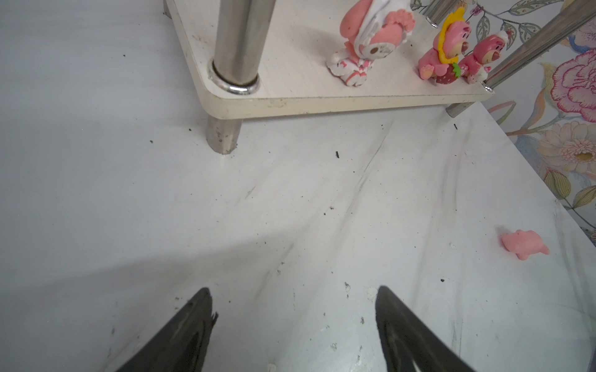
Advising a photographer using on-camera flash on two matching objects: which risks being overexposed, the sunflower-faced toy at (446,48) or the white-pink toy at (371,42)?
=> the white-pink toy
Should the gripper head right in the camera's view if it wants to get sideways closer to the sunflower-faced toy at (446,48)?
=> yes
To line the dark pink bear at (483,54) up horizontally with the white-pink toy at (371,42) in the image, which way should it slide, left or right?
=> left
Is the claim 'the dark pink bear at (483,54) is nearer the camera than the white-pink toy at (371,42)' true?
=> no
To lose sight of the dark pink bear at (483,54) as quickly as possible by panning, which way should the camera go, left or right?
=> left
